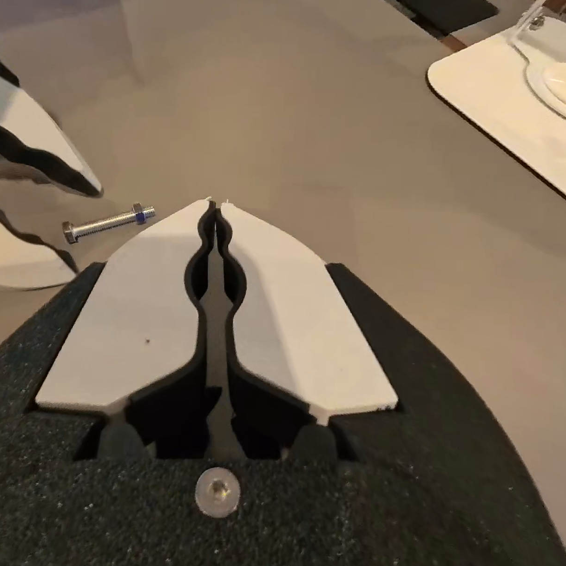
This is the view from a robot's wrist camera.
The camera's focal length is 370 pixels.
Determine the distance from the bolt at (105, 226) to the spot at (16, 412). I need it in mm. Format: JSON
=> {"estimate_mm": 132}
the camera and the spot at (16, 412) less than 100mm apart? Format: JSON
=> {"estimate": true}
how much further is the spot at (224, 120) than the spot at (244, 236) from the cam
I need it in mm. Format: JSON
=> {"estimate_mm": 120}
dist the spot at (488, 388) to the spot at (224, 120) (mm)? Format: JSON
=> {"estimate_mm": 201}
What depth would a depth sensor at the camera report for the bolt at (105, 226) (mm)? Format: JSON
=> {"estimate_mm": 172}
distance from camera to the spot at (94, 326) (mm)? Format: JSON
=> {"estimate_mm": 73}
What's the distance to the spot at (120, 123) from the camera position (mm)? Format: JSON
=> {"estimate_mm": 200}
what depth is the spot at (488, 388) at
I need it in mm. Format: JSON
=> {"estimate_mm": 203}
